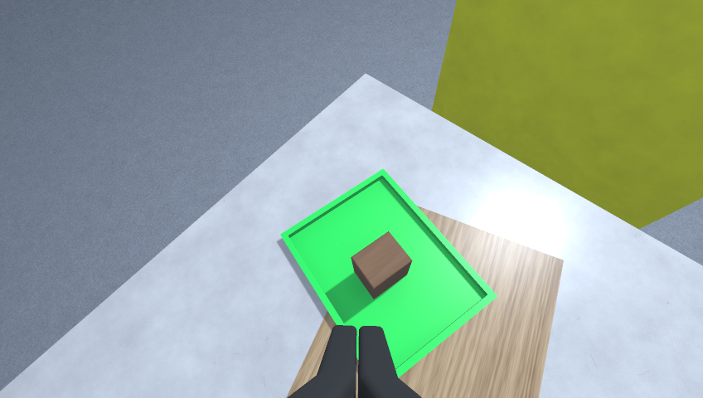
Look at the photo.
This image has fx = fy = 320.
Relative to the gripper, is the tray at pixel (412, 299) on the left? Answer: No
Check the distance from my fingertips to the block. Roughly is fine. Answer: About 19 cm
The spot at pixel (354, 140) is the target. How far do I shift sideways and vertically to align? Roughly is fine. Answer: Left 1 cm / up 13 cm
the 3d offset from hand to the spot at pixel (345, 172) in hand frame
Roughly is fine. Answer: Left 2 cm / up 8 cm / forward 31 cm
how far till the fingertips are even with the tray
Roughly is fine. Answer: About 22 cm
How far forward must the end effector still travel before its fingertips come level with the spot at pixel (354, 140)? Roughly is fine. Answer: About 33 cm
